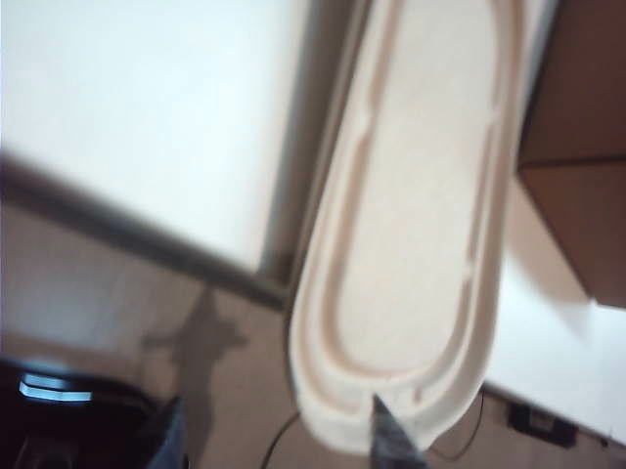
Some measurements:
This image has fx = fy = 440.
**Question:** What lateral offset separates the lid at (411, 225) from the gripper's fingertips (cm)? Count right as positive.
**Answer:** 4.2

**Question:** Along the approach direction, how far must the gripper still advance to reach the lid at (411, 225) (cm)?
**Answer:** 8.3

